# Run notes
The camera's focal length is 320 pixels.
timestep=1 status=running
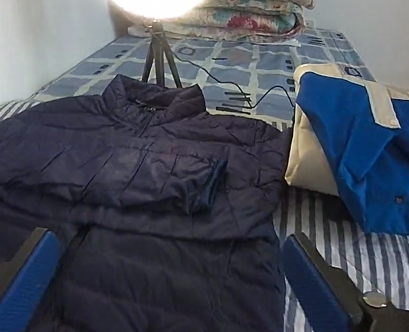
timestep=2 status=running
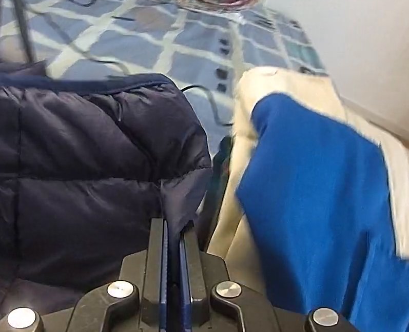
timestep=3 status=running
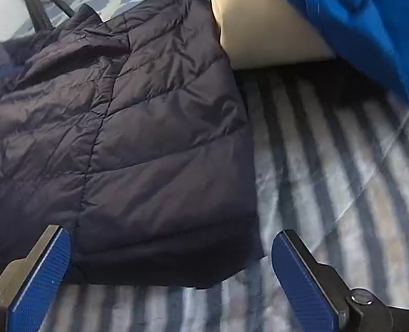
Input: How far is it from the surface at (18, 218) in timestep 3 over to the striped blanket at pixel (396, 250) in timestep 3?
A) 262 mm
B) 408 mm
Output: A
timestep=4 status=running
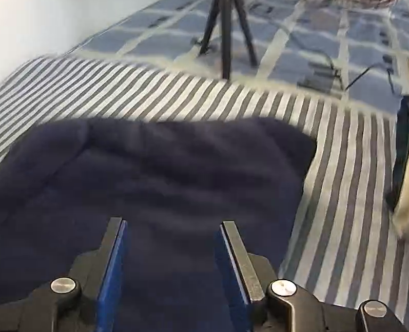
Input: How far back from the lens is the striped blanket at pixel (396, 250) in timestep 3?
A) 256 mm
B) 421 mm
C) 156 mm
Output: C
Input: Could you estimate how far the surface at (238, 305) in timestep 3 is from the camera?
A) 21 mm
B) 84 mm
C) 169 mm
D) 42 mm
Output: C
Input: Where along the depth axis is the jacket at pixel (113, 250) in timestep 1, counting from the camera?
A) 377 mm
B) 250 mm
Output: A
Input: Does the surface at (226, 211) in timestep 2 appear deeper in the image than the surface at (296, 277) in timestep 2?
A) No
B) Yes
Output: B
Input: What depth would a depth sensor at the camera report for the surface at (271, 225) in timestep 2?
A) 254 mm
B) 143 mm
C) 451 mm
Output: B
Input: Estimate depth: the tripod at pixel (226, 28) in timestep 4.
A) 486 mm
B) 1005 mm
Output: A
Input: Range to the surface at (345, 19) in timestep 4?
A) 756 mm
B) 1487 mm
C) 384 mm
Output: A
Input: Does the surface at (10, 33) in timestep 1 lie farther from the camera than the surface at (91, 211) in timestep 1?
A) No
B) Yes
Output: B
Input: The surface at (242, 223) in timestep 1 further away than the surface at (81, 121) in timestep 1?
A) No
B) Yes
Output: A
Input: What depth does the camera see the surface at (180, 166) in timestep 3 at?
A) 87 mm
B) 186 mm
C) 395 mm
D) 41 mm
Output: B
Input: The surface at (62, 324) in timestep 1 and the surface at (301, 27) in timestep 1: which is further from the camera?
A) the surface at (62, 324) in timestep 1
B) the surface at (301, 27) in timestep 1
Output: B
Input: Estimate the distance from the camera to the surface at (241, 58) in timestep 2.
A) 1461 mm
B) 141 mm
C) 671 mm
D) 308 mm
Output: C
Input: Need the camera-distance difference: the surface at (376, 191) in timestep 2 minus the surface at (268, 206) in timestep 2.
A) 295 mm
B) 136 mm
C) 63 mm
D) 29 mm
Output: C
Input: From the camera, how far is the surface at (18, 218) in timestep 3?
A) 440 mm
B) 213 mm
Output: B
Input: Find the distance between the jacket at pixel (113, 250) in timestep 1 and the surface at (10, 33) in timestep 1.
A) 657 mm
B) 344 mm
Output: A
